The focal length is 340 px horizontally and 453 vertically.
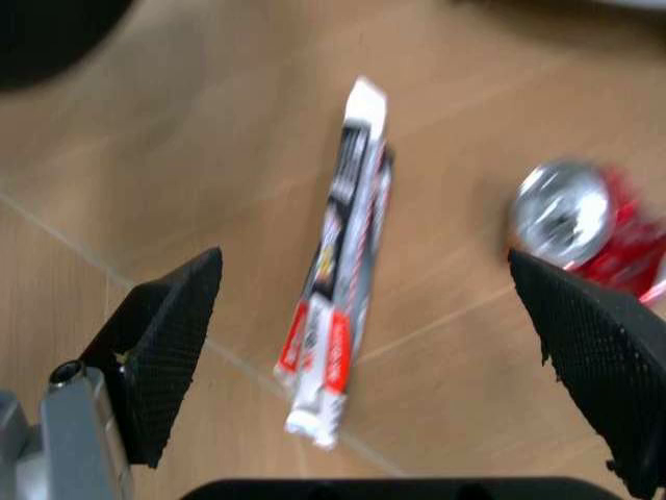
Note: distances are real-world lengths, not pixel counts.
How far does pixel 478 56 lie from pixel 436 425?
0.280 meters

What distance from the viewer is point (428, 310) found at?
24.6 centimetres

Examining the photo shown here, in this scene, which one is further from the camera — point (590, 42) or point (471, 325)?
point (590, 42)

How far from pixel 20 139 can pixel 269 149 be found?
1.045 ft

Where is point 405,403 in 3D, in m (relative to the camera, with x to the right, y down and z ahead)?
(0.052, 0.076, 0.224)

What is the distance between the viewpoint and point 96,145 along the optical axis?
1.239 ft

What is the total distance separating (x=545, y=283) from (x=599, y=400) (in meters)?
0.027

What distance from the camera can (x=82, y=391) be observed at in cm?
6.6

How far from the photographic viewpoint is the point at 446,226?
271mm

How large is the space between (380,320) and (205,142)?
0.233 metres

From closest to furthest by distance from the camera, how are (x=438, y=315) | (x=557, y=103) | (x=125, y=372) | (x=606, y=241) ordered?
(x=125, y=372)
(x=606, y=241)
(x=438, y=315)
(x=557, y=103)

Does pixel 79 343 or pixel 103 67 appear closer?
pixel 79 343

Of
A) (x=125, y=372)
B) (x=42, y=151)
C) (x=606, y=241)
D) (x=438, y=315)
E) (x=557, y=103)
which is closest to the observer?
(x=125, y=372)

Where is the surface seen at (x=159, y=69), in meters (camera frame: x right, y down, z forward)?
(-0.209, -0.169, 0.418)

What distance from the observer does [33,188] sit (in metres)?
0.364

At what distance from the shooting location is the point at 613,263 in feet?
0.702

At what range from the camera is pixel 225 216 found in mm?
310

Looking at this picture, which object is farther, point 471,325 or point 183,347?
point 471,325

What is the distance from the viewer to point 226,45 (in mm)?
418

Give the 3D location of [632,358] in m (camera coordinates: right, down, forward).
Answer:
(0.067, 0.018, 0.072)

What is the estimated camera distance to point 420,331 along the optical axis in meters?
0.241

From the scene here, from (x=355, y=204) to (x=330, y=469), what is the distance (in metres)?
0.136

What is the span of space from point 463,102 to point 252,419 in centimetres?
28.1
